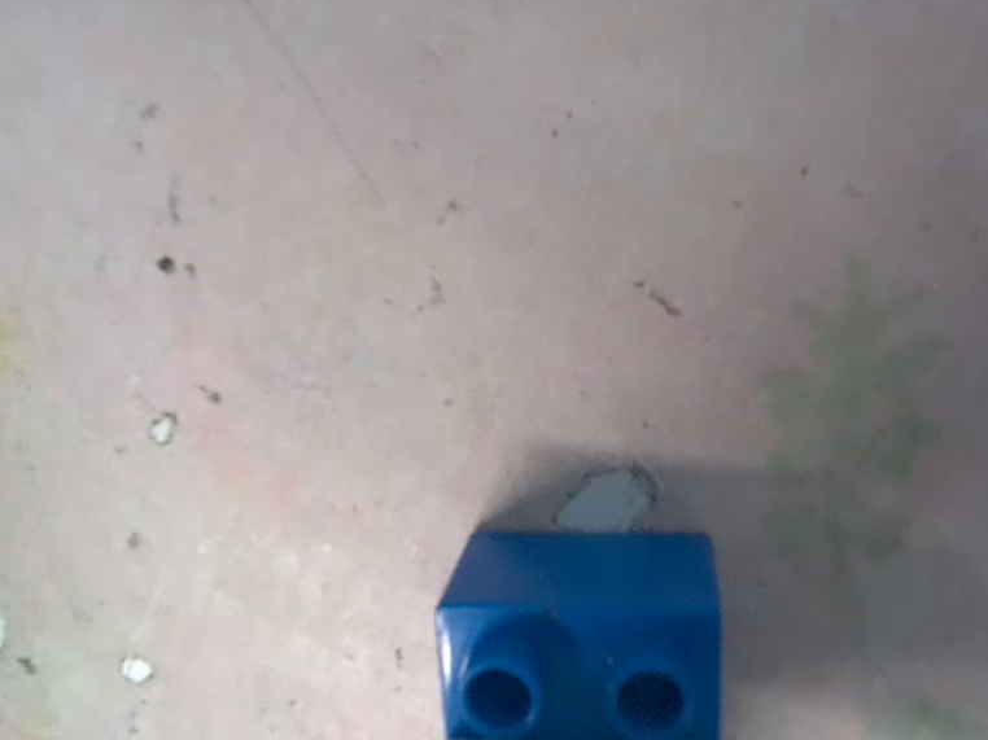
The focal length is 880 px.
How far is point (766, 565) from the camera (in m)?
0.12
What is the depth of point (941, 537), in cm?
11.2
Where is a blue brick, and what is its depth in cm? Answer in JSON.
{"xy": [578, 621], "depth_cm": 9.5}
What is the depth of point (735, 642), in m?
0.12
